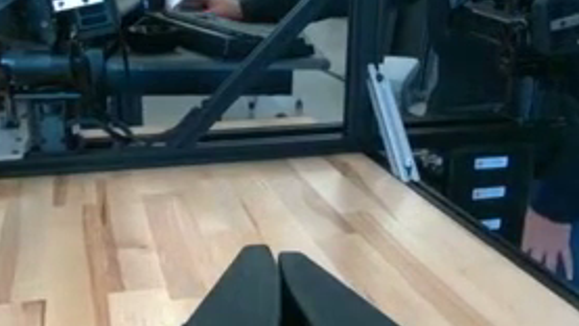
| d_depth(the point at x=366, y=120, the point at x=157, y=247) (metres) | 0.224 |
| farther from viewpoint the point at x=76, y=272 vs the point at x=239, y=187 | point at x=239, y=187 |
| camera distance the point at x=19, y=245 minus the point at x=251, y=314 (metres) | 0.349 |
